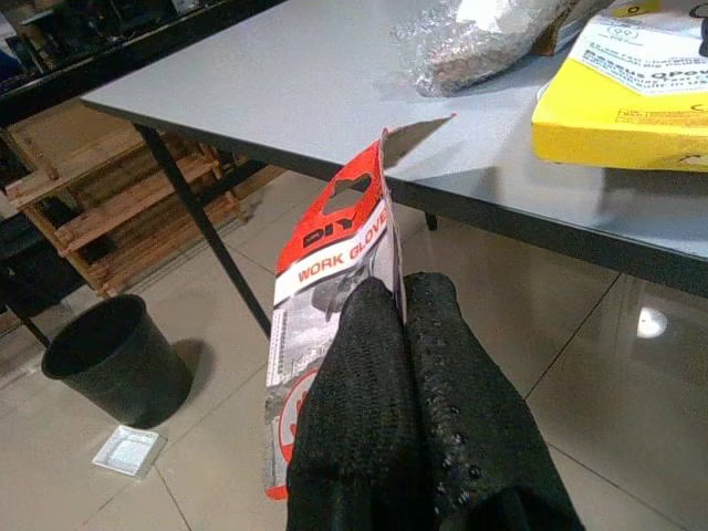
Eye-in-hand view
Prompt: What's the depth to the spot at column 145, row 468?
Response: Approximately 100.2 cm.

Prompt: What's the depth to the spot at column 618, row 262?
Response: Approximately 15.6 cm.

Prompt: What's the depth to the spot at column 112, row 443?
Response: Approximately 107.3 cm.

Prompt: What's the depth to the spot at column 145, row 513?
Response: Approximately 92.7 cm.

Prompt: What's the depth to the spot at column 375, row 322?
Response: Approximately 7.3 cm.

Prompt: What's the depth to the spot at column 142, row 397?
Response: Approximately 102.0 cm.

